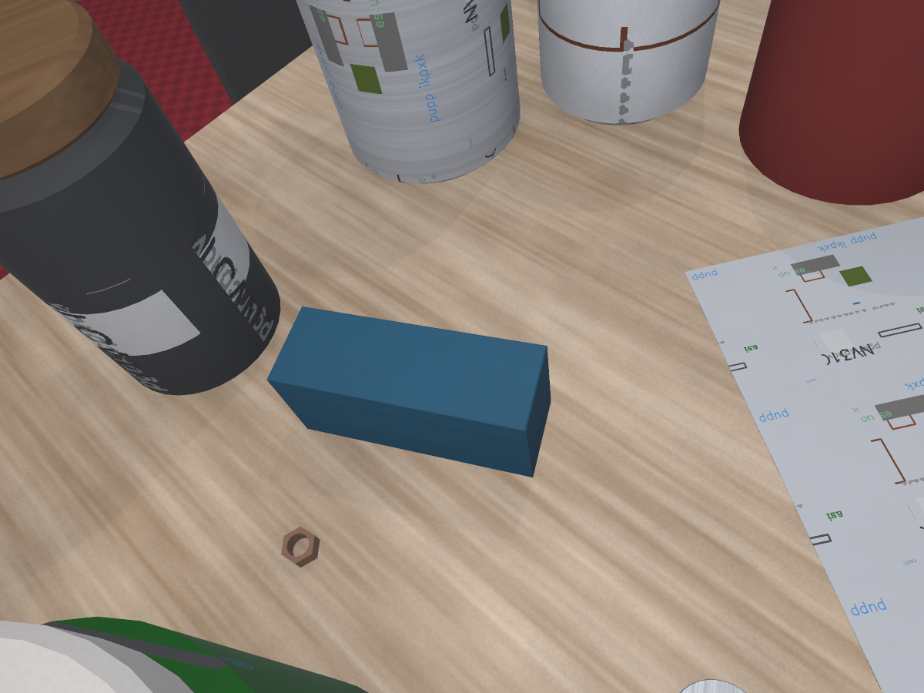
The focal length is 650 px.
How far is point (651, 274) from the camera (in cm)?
23.2
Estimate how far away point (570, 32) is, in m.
0.242
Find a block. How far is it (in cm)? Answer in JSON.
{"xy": [416, 388], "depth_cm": 18.0}
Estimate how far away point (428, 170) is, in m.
0.258
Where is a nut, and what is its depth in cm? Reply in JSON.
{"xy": [292, 541], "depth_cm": 19.6}
